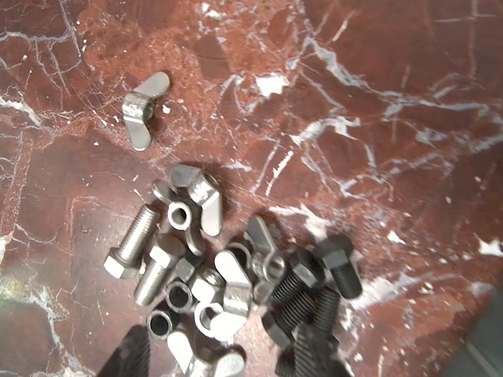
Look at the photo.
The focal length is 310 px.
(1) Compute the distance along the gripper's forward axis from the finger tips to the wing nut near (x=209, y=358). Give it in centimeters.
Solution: 7.4 cm in the pointing direction.
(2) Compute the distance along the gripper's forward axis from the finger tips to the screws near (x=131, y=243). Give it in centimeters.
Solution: 11.2 cm in the pointing direction.
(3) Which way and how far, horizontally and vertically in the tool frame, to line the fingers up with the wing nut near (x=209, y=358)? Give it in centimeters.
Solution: Move the gripper 0.9 cm left and 12.4 cm down.
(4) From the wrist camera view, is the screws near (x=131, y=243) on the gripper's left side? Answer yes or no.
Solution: yes
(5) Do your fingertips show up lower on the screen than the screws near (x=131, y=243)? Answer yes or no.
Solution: Yes.
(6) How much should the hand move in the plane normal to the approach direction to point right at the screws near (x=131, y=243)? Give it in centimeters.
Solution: Aligning the claw with the screws near (x=131, y=243) in the tool frame takes 6.5 cm left and 6.1 cm down.
